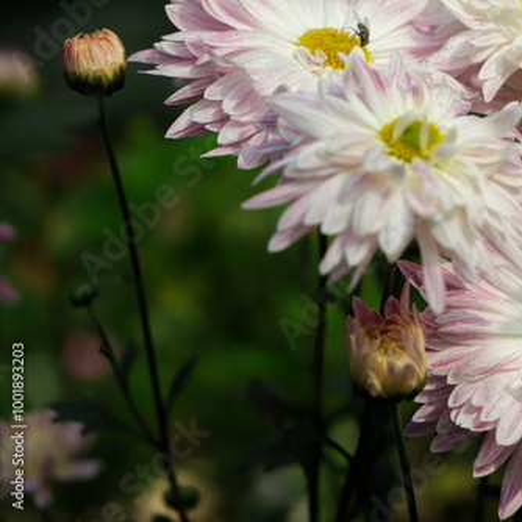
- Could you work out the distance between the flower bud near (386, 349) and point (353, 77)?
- 6.5 cm
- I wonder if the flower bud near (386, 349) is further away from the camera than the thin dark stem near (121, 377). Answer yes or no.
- no
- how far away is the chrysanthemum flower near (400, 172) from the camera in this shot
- 28.1 cm
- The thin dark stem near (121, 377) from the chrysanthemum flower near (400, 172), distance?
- 14.4 cm
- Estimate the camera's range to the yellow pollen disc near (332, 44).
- 35.8 cm
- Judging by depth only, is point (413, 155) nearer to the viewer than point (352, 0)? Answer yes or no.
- yes
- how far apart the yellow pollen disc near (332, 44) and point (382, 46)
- 1.5 cm
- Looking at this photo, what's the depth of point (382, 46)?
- 36.4 cm
